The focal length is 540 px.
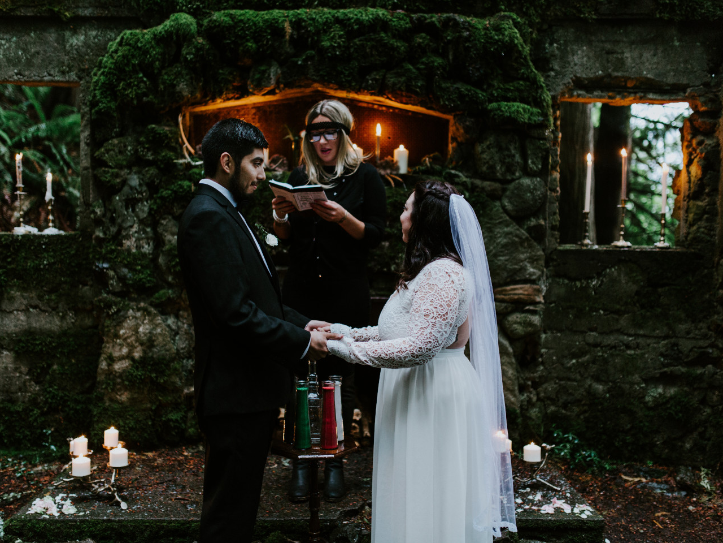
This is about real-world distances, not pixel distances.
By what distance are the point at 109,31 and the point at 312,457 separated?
382 cm

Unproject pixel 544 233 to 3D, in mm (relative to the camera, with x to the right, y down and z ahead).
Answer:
(1407, -290, 4199)

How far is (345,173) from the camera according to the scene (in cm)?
325

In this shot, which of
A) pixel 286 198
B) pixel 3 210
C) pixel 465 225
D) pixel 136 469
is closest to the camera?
pixel 465 225

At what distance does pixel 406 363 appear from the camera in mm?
2161

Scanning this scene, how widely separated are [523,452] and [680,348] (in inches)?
68.9

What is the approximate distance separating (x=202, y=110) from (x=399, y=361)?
3184mm

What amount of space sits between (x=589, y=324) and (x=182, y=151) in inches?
140

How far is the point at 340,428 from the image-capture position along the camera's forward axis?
2590 millimetres

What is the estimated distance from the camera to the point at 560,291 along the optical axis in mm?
4469

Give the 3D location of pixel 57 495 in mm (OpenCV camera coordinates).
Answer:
(-1811, 1332, 3187)

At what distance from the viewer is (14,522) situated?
2.97m

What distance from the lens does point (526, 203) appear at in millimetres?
4133

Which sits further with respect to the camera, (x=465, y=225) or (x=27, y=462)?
(x=27, y=462)

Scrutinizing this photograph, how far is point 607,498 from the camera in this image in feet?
12.8

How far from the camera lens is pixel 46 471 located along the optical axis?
397cm

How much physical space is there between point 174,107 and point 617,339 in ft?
13.1

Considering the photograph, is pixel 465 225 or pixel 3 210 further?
pixel 3 210

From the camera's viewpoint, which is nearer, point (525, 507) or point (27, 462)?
point (525, 507)

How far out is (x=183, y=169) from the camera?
4117 mm

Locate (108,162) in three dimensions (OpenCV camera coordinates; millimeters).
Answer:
(-1923, -831, 4073)

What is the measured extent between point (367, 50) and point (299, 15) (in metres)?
0.55

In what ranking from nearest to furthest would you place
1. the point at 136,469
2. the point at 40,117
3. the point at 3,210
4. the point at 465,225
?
the point at 465,225
the point at 136,469
the point at 3,210
the point at 40,117
